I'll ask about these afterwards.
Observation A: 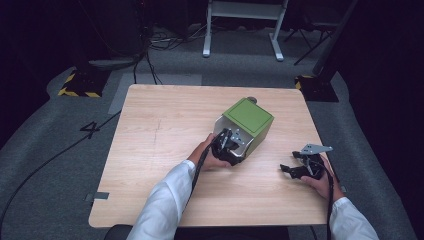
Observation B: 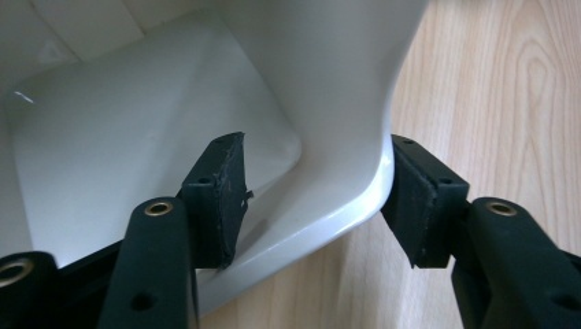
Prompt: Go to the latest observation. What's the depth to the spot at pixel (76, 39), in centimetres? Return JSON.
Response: {"value_cm": 16.0}

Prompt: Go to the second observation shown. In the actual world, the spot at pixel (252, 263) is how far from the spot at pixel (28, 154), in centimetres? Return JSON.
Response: {"value_cm": 14.2}

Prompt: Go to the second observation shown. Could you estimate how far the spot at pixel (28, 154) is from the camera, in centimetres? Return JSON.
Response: {"value_cm": 14.7}

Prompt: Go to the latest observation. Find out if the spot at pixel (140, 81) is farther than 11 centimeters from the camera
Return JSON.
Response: {"value": true}

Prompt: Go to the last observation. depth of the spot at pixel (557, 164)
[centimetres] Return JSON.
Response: {"value_cm": 14.4}

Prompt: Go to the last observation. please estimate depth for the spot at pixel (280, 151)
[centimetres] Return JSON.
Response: {"value_cm": 14.7}

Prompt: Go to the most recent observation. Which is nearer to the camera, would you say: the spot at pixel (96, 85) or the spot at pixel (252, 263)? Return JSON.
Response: {"value": "spot at pixel (252, 263)"}

